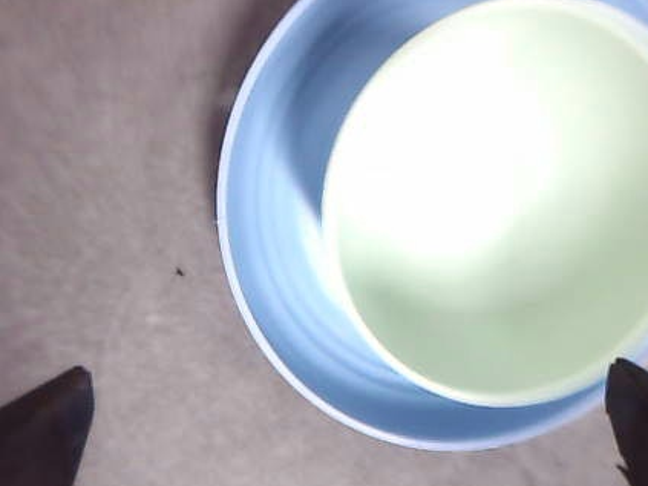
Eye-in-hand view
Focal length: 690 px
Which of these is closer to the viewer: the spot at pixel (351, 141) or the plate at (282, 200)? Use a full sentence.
Weighing the spot at pixel (351, 141) against the plate at (282, 200) for camera distance, the nearer is the spot at pixel (351, 141).
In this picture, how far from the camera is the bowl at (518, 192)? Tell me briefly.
The depth of the bowl at (518, 192) is 28.8 centimeters.
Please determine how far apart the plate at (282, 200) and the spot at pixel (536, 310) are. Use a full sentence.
The estimated distance from the spot at pixel (536, 310) to the plate at (282, 200) is 10.8 centimeters.
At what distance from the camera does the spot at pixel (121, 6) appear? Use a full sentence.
By my estimate, the spot at pixel (121, 6) is 25.1 centimeters from the camera.
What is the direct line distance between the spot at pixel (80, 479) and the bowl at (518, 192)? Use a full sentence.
Measured point to point, the spot at pixel (80, 479) and the bowl at (518, 192) are 21.2 centimeters apart.
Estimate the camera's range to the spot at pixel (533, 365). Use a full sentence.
The spot at pixel (533, 365) lies at roughly 25.2 centimeters from the camera.
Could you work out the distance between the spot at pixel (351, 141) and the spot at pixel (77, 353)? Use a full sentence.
The spot at pixel (77, 353) lies at a distance from the spot at pixel (351, 141) of about 13.8 centimeters.
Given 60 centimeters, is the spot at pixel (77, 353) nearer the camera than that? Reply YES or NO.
YES
